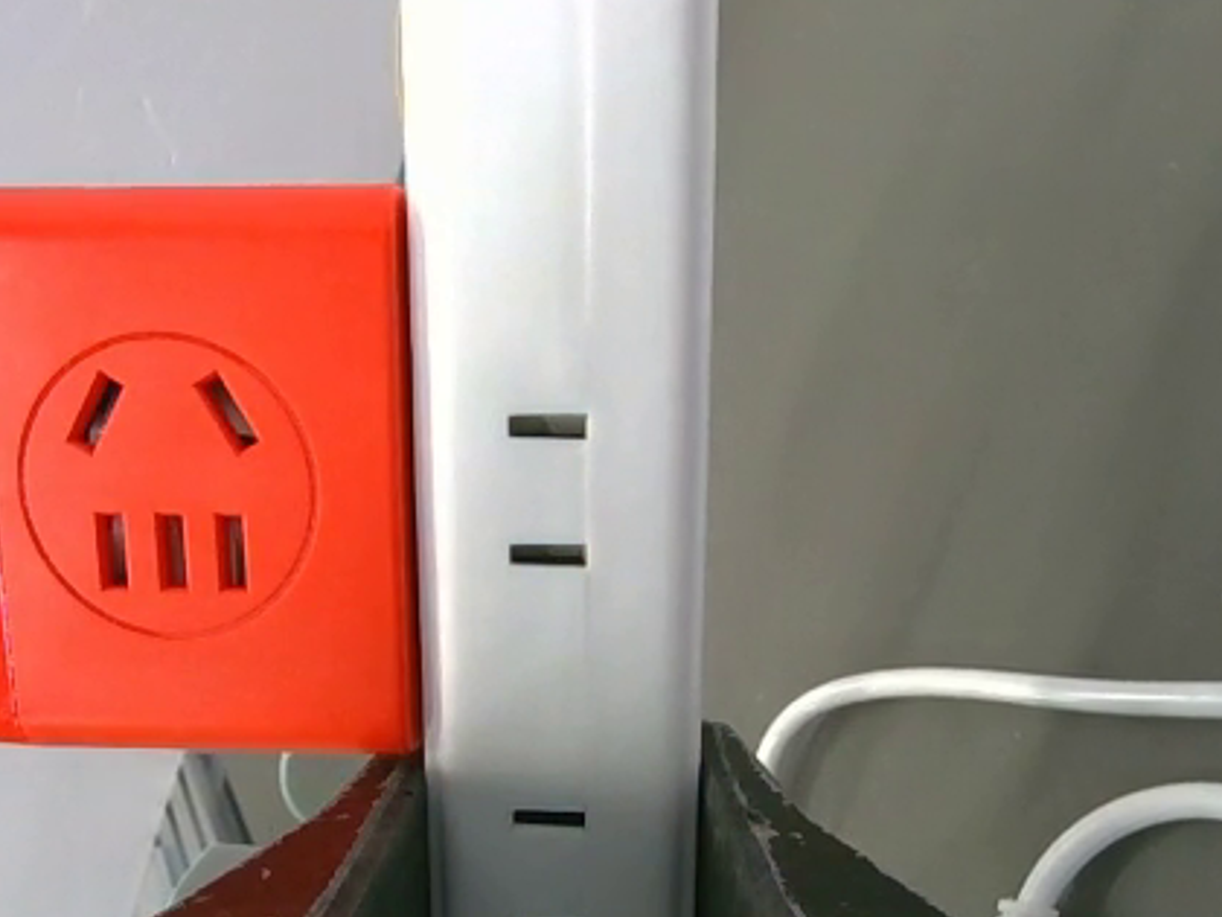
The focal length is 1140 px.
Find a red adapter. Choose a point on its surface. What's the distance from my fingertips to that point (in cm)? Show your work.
Where the fingertips would meet: at (567, 749), depth ~ 14.9 cm
Red adapter: at (126, 403), depth ~ 11.5 cm
Ahead = object depth - fingertip depth = 11.5 - 14.9 = -3.4 cm
Right of the fingertips ~ -4.4 cm
Down from the fingertips ~ -4.0 cm
Total distance = sqrt(ahead**2 + right**2 + down**2) = sqrt((-3.4)**2 + (-4.4)**2 + (-4.0)**2) = 6.8 cm
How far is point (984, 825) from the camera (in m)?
0.264
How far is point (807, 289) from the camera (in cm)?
34.9
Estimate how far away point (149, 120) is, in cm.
65.8
